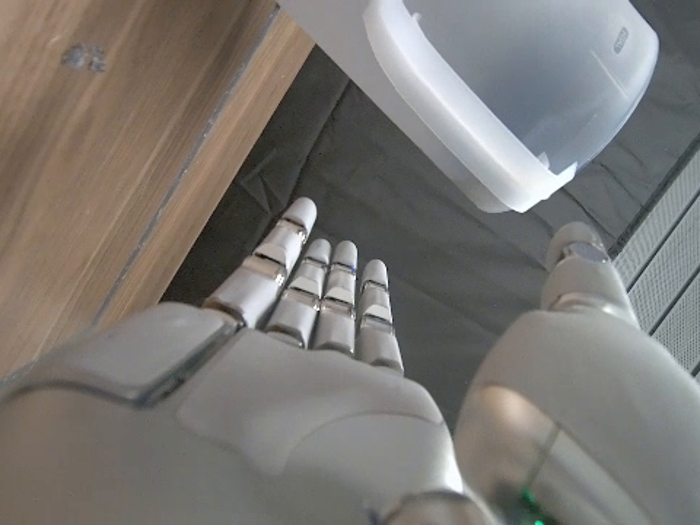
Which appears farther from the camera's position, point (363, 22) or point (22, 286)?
point (22, 286)

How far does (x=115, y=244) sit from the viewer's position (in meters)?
0.347

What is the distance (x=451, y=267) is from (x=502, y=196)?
589 millimetres

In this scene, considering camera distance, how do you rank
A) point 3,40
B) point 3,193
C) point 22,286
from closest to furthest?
1. point 3,40
2. point 3,193
3. point 22,286

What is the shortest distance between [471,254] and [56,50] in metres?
0.728

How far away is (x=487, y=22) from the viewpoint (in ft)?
0.593

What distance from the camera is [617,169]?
0.741 m

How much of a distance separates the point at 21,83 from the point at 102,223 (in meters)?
0.157

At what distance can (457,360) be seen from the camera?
0.817 m

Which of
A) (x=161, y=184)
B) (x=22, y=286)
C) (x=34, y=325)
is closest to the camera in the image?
(x=22, y=286)

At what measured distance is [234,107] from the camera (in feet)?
1.390

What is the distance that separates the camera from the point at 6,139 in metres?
0.172

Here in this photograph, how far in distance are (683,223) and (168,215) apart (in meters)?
1.901

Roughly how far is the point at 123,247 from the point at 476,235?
0.657m

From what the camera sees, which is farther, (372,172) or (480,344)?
(480,344)

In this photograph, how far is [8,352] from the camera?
11.07 inches

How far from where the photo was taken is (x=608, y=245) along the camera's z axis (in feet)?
2.569

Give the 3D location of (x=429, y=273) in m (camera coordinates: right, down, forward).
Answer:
(0.190, 0.024, 0.750)

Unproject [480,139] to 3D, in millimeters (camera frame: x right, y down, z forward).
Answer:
(71, -61, 171)

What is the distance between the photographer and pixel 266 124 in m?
0.639

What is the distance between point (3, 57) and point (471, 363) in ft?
2.897

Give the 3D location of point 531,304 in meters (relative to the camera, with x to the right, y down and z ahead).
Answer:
(0.475, 0.100, 0.803)

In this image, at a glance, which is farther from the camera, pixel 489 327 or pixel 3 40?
pixel 489 327
